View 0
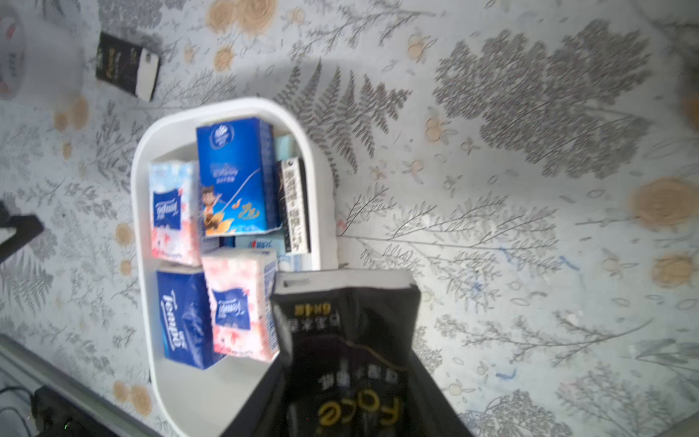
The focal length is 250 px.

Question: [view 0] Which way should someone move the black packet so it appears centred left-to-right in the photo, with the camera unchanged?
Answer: right

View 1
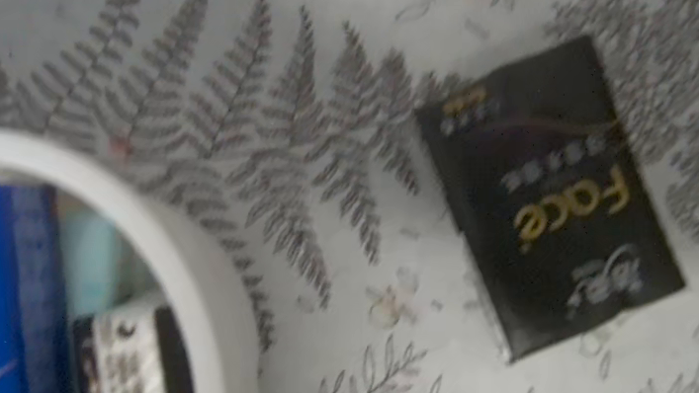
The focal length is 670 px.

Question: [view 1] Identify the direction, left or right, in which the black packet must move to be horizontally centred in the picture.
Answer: left

